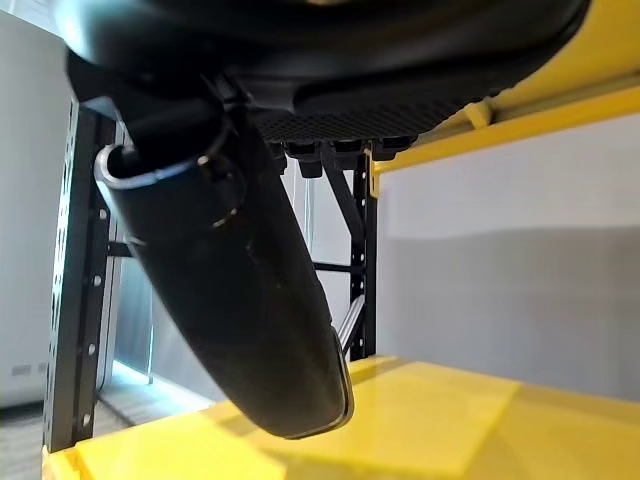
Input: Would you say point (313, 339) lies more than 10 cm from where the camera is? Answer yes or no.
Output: No.
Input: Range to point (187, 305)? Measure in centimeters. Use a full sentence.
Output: The camera sees point (187, 305) at a depth of 6.2 cm.
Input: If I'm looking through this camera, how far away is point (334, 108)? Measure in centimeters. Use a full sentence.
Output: From the viewpoint of this photo, point (334, 108) is 6.3 cm away.
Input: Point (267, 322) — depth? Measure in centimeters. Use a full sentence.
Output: The depth of point (267, 322) is 6.6 cm.
